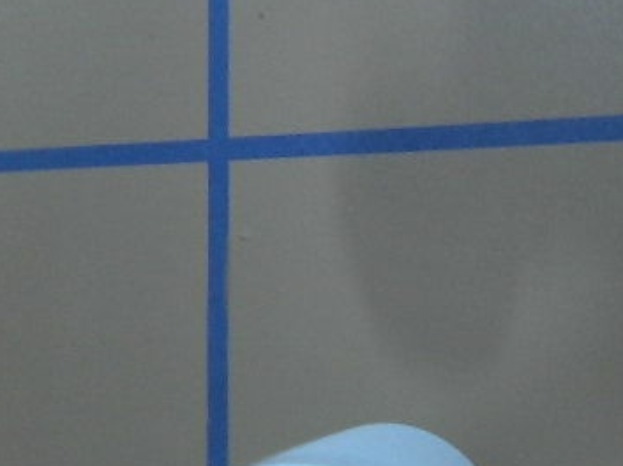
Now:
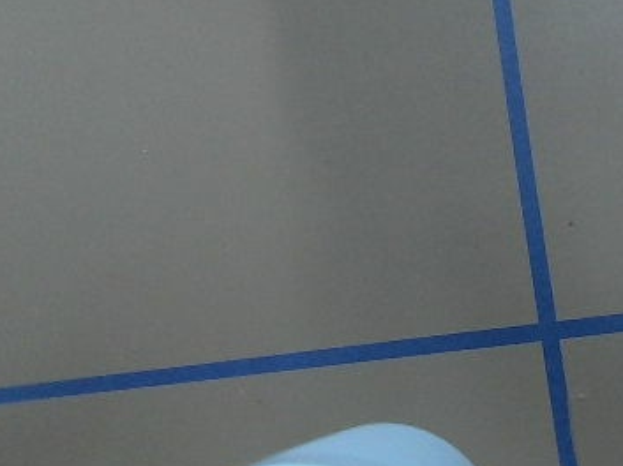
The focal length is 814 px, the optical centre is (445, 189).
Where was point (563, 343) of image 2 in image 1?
[232, 165]
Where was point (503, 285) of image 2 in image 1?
[174, 87]
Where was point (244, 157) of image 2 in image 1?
out of view
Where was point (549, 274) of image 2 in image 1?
[229, 78]
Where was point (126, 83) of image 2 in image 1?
out of view
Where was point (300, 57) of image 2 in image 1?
out of view
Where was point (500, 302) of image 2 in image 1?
[167, 109]
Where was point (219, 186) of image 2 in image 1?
out of view
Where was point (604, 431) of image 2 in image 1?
[265, 281]
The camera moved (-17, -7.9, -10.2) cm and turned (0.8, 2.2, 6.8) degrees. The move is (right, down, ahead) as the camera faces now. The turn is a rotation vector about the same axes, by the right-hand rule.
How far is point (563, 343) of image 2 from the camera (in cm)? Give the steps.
Match in image 1: (232, 165)
Lens distortion: small
Corrected for the turn = (232, 165) rotated by (-0.8, -2.2, -6.8) degrees = (198, 204)
Shift in x = 198 - 563 = -365 px
Pixels from centre = 198 - 445 = -247 px
Depth = (focal length * move right - pixels from centre * move ahead) / shift = (814 * (-17) - (-247) * (-10.2)) / (-365) = (-13838 - 2519.4) / (-365) = -16357.4 / (-365) = 44.8 cm
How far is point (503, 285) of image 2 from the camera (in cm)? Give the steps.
Match in image 1: (174, 87)
Lens distortion: small
Corrected for the turn = (174, 87) rotated by (-0.8, -2.2, -6.8) degrees = (130, 132)
Shift in x = 130 - 503 = -373 px
Pixels from centre = 130 - 445 = -315 px
Depth = (focal length * move right - pixels from centre * move ahead) / shift = (814 * (-17) - (-315) * (-10.2)) / (-373) = (-13838 - 3213) / (-373) = -17051 / (-373) = 45.7 cm
